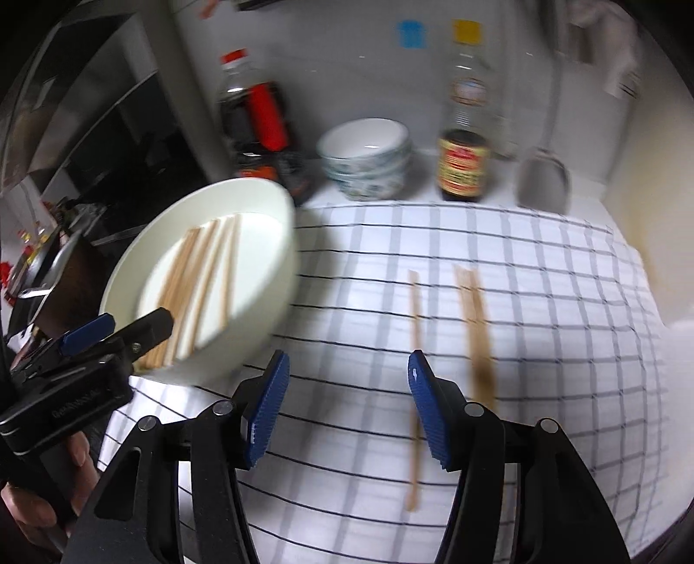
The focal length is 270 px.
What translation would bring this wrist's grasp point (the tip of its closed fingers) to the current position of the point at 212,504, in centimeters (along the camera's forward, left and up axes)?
(-9.0, 3.1, -0.9)

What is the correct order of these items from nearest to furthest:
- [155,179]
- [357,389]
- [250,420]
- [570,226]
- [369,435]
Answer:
[250,420] < [369,435] < [357,389] < [570,226] < [155,179]

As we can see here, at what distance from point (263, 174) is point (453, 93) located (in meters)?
0.263

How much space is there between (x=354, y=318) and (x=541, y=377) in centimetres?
20.0

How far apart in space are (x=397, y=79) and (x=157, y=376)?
1.483ft

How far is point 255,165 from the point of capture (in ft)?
1.042

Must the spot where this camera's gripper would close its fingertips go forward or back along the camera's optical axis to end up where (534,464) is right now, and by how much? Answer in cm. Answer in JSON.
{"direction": "back", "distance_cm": 8.0}

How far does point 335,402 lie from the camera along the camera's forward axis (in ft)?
0.733

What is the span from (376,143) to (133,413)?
47.8 centimetres

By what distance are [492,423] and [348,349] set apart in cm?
19.1

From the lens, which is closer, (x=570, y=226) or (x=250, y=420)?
(x=250, y=420)

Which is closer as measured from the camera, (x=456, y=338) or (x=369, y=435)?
(x=369, y=435)

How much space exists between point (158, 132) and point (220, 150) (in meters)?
0.130

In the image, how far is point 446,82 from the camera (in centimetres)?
26.5

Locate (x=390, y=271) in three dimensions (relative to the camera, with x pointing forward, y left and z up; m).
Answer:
(0.293, -0.046, 0.027)

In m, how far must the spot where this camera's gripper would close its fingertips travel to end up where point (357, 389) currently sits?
0.109

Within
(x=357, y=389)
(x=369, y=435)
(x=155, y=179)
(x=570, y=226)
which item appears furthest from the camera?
(x=155, y=179)

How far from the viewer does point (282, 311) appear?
0.861 feet

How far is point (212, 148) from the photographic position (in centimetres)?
37.1

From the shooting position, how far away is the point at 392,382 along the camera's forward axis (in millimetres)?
226

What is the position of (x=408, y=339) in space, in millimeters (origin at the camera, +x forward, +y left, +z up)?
(246, -57, -41)

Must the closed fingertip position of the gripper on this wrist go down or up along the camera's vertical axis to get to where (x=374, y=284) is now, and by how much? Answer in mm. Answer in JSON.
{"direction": "up", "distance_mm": 49}

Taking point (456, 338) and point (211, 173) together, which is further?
point (211, 173)

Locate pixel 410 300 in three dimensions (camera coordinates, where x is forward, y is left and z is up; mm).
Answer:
(270, -64, -4)

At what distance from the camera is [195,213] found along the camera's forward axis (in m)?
0.356

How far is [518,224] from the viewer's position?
0.931ft

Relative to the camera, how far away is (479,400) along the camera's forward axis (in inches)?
7.84
